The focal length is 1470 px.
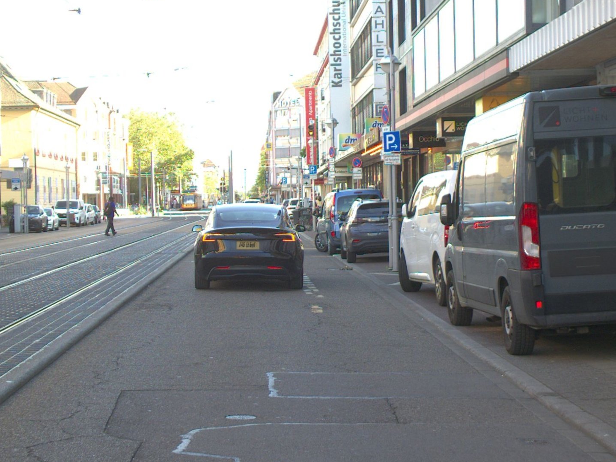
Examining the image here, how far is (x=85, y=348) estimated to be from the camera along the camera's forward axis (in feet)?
48.2

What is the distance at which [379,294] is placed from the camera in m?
22.8

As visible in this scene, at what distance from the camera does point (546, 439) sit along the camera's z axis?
31.2ft

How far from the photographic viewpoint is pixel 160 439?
30.8 feet

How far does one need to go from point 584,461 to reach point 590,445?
56cm

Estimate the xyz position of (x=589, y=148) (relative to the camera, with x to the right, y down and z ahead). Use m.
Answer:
(3.06, -0.89, 16.09)

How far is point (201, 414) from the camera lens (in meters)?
10.4

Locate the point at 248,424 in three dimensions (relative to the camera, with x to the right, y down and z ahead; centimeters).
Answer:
(-41, 130, 994)

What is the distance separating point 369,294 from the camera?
22.8m

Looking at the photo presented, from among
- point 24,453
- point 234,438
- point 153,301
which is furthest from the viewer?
point 153,301

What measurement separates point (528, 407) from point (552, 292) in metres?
2.36

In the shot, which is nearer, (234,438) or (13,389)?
(234,438)

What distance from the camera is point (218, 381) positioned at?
40.0 ft

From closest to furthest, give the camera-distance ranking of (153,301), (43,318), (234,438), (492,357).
(234,438) < (492,357) < (43,318) < (153,301)

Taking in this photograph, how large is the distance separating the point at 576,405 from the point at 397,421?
1486mm

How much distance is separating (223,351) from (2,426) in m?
5.00

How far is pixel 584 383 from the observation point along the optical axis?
11.8 metres

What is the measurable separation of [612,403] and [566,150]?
3.29 meters

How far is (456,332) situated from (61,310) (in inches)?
219

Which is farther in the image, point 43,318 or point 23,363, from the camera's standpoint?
point 43,318

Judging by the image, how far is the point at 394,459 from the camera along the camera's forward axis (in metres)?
8.66

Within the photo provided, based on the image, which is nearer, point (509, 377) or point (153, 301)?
point (509, 377)

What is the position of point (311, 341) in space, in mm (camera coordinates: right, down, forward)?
(40, 1163, 15590)
